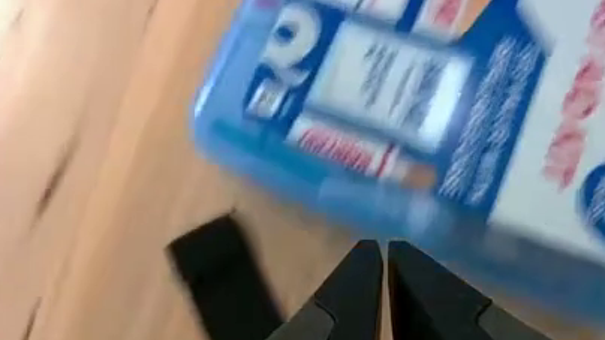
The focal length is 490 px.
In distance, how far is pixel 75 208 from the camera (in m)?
0.172

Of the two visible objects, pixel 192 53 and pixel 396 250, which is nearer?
pixel 396 250

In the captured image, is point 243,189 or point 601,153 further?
point 243,189

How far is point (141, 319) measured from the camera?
160mm

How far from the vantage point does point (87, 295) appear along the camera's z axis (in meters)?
0.164

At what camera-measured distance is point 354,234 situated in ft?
0.507

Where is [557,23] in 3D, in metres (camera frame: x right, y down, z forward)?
(0.066, -0.038, 0.120)

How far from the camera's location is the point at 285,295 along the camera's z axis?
0.154 metres

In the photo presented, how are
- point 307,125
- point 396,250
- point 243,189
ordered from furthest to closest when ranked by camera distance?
point 243,189 → point 307,125 → point 396,250

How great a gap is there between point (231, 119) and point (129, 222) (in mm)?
62

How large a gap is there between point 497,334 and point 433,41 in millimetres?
84

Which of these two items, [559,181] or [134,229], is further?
[134,229]

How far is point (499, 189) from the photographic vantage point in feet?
0.372

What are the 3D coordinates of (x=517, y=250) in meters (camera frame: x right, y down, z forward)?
(0.051, 0.019, 0.111)

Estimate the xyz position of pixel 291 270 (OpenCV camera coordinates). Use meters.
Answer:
(-0.003, 0.032, 0.156)

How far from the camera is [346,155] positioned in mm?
123

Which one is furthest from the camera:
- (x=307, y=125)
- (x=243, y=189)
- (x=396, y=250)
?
(x=243, y=189)

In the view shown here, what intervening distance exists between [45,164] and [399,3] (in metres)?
0.133

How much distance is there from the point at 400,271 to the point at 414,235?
0.110ft

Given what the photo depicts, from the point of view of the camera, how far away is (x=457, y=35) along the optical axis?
12.3 centimetres

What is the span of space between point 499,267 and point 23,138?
0.543ft

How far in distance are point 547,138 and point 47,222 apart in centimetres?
16.0

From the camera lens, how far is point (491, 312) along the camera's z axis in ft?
0.222
